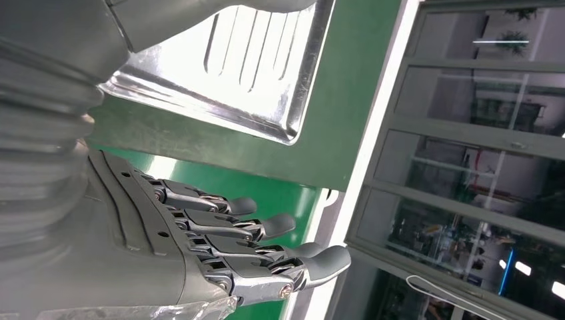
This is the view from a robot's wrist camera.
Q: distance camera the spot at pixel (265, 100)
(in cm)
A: About 29.5 cm.
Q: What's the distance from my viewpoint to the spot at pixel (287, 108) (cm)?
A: About 32.1 cm.
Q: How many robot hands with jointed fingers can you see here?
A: There is one robot hand in view.
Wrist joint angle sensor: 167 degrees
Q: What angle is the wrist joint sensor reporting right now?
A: The wrist joint sensor is reporting 167 degrees.
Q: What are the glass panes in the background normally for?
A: Letting in light and seeing through
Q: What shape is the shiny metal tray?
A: The metal tray is rectangular with rounded corners.
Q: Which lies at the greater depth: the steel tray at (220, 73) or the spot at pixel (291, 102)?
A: The spot at pixel (291, 102).
